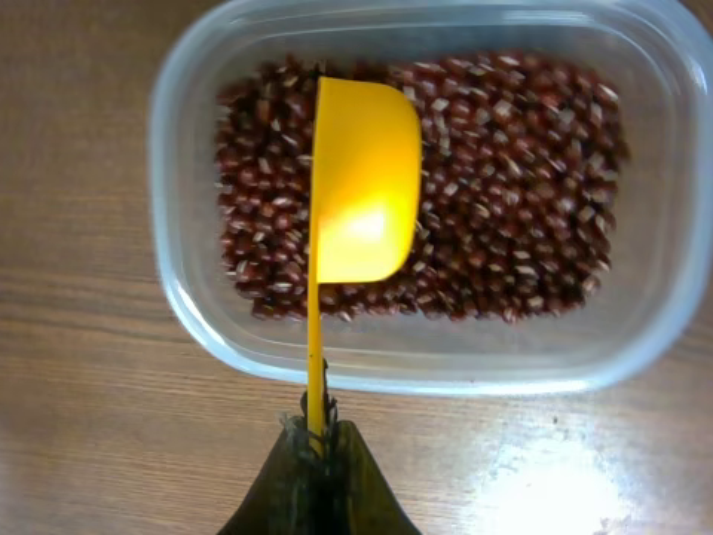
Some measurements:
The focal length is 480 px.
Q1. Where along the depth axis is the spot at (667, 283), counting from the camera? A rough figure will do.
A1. 142 mm

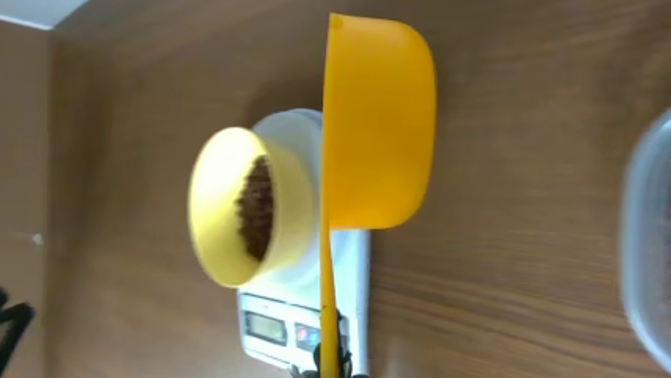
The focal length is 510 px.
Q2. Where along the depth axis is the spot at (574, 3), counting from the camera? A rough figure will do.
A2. 290 mm

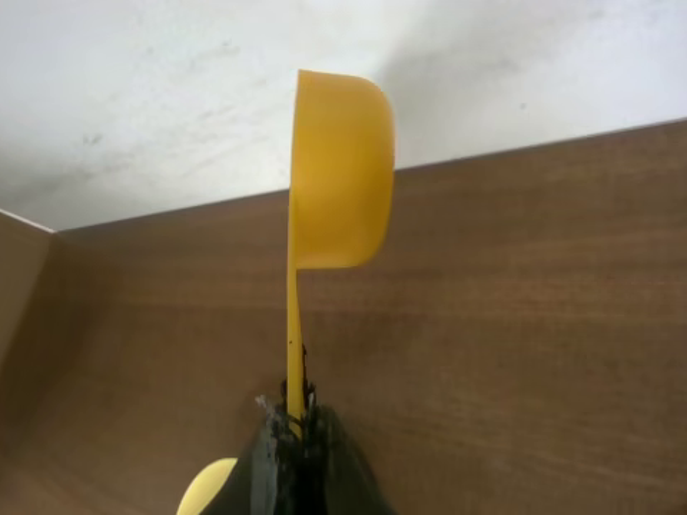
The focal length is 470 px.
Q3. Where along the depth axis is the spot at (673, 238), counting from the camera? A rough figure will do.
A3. 318 mm

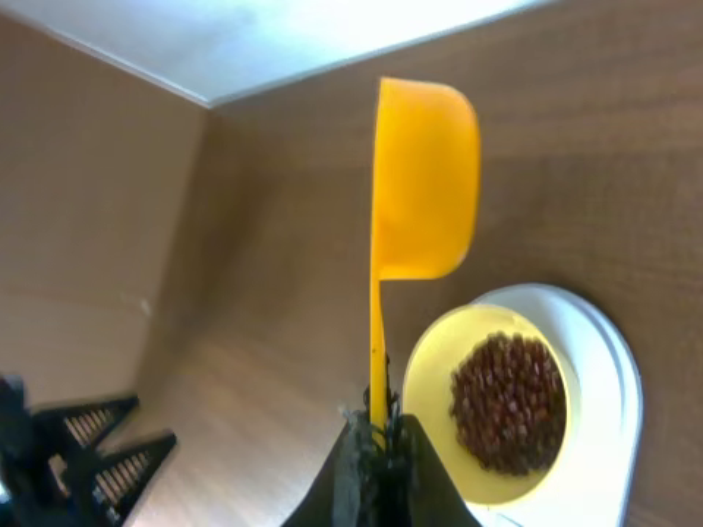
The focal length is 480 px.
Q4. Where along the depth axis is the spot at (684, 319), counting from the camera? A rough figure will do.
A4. 280 mm

